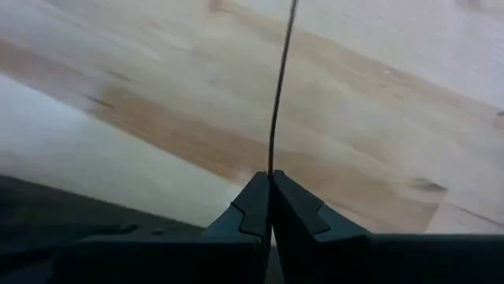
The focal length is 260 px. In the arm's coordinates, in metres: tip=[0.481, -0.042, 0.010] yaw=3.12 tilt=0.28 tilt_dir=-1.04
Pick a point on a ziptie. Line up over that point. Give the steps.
Ziptie: pixel (280, 87)
Where the gripper would land: (279, 169)
Offset right in the picture ≈ 0.000 m
Offset up in the picture ≈ 0.044 m
Picture right, in the arm's axes = (cos(yaw), sin(yaw)) = (cos(3.12), sin(3.12)) = (-1.000, 0.022)
Picture up, in the arm's axes = (-sin(yaw), cos(yaw)) = (-0.022, -1.000)
Move = offset right * picture right + offset up * picture up = 0.000 * (-1.000, 0.022) + 0.044 * (-0.022, -1.000) = (-0.001, -0.044) m
Target = tip + move = (0.481, -0.042) + (-0.001, -0.044) = (0.480, -0.086) m
Distance to move = sqrt((-0.001)^2 + (-0.044)^2) = 0.044 m
Lined up before moving (within 0.02 m)? 0.044 >= 0.02, so no
